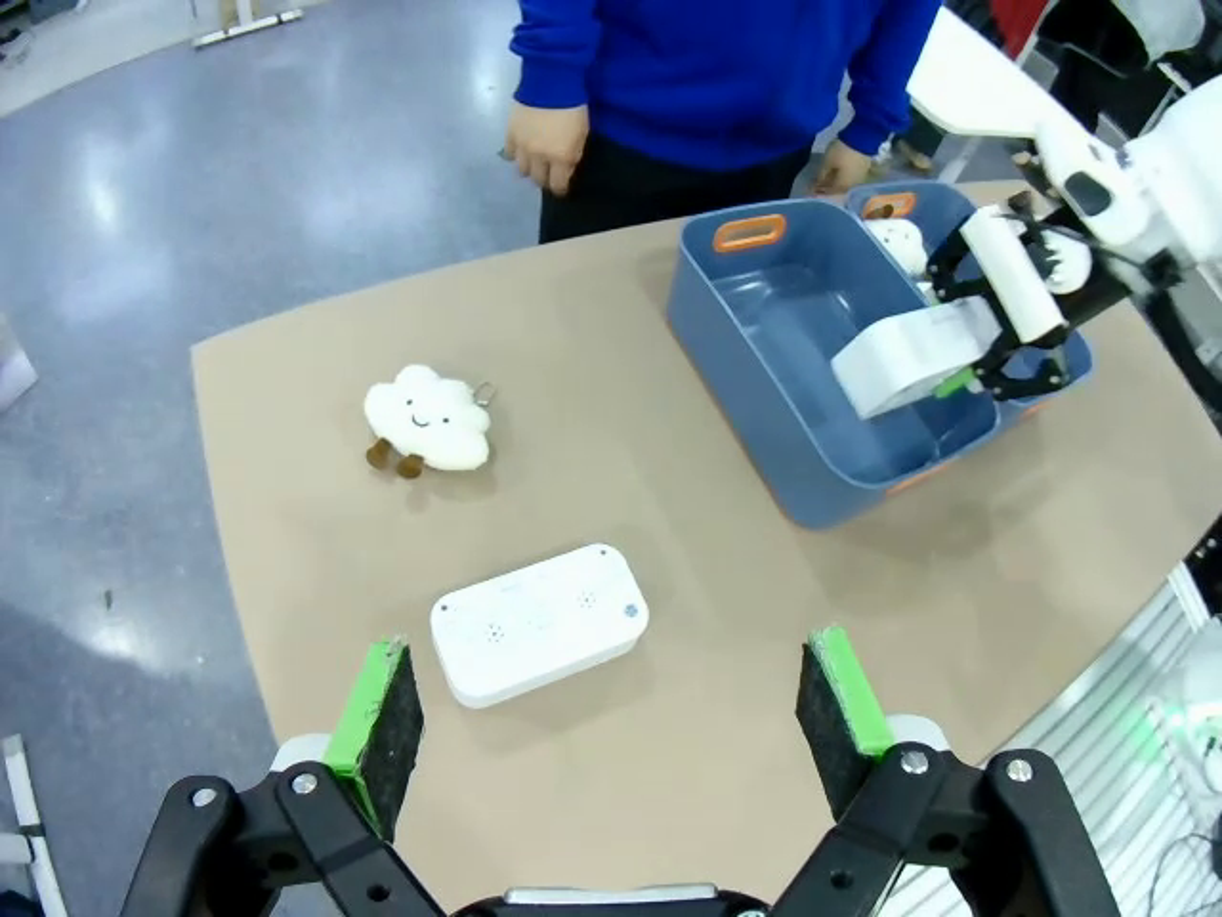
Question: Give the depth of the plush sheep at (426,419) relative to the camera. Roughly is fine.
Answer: 49 cm

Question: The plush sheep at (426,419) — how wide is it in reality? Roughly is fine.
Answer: 9 cm

